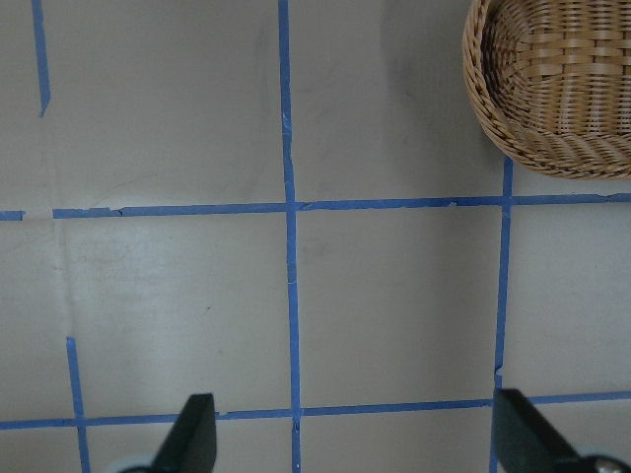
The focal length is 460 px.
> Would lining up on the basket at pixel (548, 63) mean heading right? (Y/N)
Y.
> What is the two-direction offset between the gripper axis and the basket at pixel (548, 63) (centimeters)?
right by 22.2, then up by 19.9
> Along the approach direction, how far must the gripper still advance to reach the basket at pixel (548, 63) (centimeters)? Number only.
32.9
